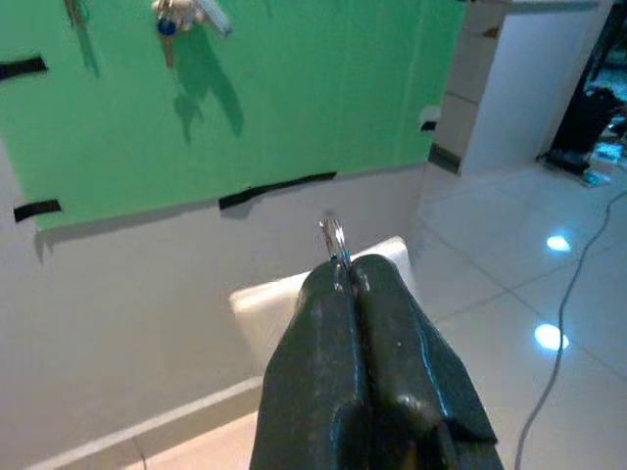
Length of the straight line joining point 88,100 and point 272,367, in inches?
roughly 17.0 inches
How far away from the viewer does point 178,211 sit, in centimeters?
The camera is 51.8 centimeters from point 178,211.
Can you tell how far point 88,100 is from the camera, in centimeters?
I'd say 40.2 centimeters.
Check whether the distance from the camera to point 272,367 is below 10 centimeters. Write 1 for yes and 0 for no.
1
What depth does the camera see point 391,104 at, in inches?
About 22.7 inches.
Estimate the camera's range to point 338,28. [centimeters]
Looks like 47.8 centimeters.
